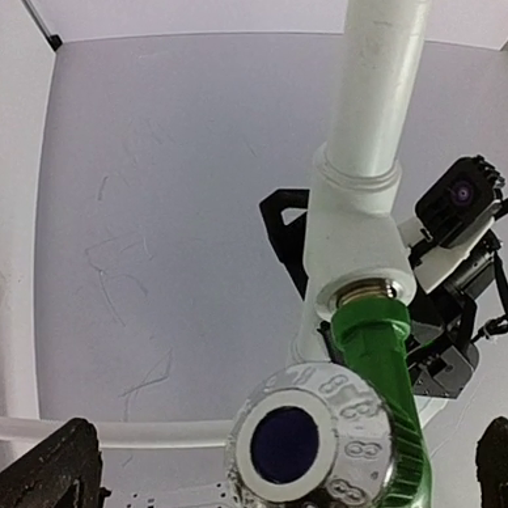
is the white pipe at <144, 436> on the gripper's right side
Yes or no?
no
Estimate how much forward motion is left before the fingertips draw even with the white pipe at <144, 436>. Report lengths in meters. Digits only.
0.175
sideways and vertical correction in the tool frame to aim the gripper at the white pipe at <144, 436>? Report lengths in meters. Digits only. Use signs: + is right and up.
-0.136, -0.244
